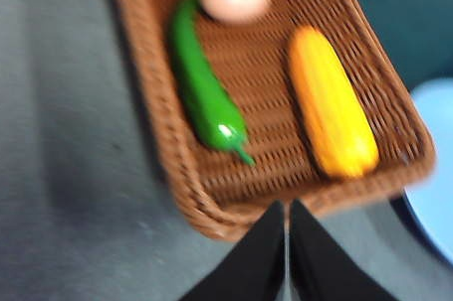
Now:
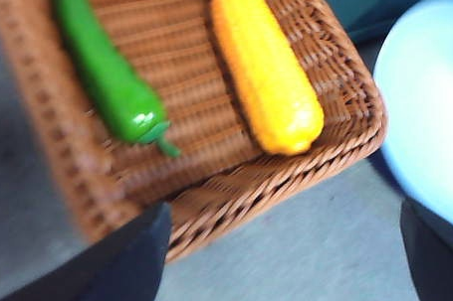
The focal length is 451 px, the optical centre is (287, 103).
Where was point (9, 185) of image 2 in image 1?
[115, 171]
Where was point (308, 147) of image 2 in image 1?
[361, 172]
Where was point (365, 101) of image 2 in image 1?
[414, 138]
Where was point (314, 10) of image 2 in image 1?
[375, 59]
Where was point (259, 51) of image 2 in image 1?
[326, 87]
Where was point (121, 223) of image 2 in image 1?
[208, 202]
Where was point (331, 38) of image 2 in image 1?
[387, 81]
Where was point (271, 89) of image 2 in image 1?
[333, 119]
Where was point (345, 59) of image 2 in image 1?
[399, 100]
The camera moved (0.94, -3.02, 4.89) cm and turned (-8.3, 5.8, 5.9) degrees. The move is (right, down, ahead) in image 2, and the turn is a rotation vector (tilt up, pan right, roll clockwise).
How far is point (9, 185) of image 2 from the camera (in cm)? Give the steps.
In image 1: (115, 171)
Lens distortion: small
Without the rotation = (115, 171) rotated by (8.3, -5.8, -5.9) degrees = (68, 127)
Parallax in x = 68 - 9 = 59 px
Pixels from centre = 68 - 287 = -219 px
Depth = (focal length * move right - pixels from centre * move ahead) / parallax = (451 * 0.94 - (-219) * 4.89) / 59 = (423.94 - (-1070.91)) / 59 = 1494.85 / 59 = 25.3 cm
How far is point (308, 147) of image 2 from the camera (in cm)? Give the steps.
In image 1: (361, 172)
Lens distortion: small
Without the rotation = (361, 172) rotated by (8.3, -5.8, -5.9) degrees = (317, 100)
Parallax in y = 100 - 147 = -47 px
Pixels from centre = 100 - 103 = -3 px
Depth = (focal length * move down - pixels from centre * move ahead) / parallax = (451 * (-3.02) - (-3) * 4.89) / (-47) = (-1362.02 - (-14.67)) / (-47) = -1347.35 / (-47) = 28.7 cm
